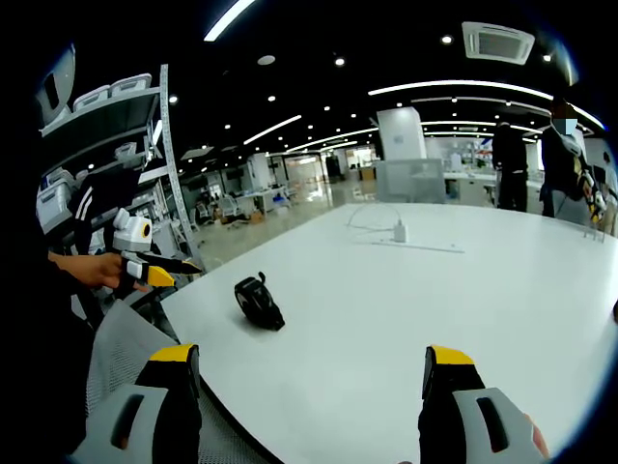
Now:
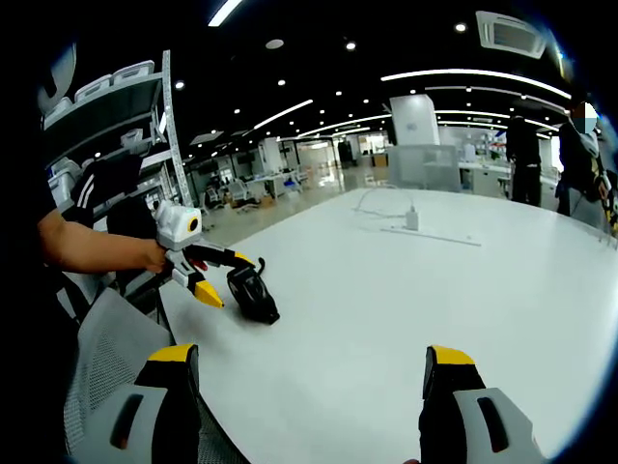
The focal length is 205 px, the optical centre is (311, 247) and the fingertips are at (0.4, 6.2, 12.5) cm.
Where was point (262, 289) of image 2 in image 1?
[268, 299]
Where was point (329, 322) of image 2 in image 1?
[330, 327]
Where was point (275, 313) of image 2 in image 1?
[281, 320]
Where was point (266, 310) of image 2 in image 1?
[272, 318]
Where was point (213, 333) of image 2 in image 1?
[222, 340]
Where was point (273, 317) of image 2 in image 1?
[279, 324]
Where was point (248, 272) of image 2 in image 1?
[255, 283]
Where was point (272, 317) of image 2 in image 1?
[278, 324]
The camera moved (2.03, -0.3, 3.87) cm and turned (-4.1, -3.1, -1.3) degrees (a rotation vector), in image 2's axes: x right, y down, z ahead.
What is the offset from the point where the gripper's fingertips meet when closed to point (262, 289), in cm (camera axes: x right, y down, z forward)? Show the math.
Match in image 1: (268, 299)
Lens distortion: small
Without the rotation = (268, 299) rotated by (4.1, 3.1, 1.3) degrees = (279, 282)
Shift in x = 279 - 262 = 17 px
Pixels from centre = 279 - 311 = -32 px
Depth = (focal length * move right - pixels from centre * move ahead) / shift = (205 * 2.03 - (-32) * 3.87) / 17 = (416.15 - (-123.84)) / 17 = 539.99 / 17 = 31.8 cm
Right of the camera: about -7.9 cm
Down from the camera: about 6.8 cm
Offset = (right, down, depth) - fingertips = (-7.9, 6.8, 31.8) - (0.4, 6.2, 12.5) = (-8.3, 0.6, 19.3) cm
Is that point where the fingertips would close? no
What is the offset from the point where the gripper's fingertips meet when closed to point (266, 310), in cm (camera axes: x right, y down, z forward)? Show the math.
Match in image 1: (272, 318)
Lens distortion: small
Without the rotation = (272, 318) rotated by (4.1, 3.1, 1.3) degrees = (283, 301)
Shift in x = 283 - 266 = 17 px
Pixels from centre = 283 - 311 = -28 px
Depth = (focal length * move right - pixels from centre * move ahead) / shift = (205 * 2.03 - (-28) * 3.87) / 17 = (416.15 - (-108.36)) / 17 = 524.51 / 17 = 30.9 cm
Right of the camera: about -7.2 cm
Down from the camera: about 10.1 cm
Offset = (right, down, depth) - fingertips = (-7.2, 10.1, 30.9) - (0.4, 6.2, 12.5) = (-7.6, 3.9, 18.4) cm
Is that point where the fingertips would close? no
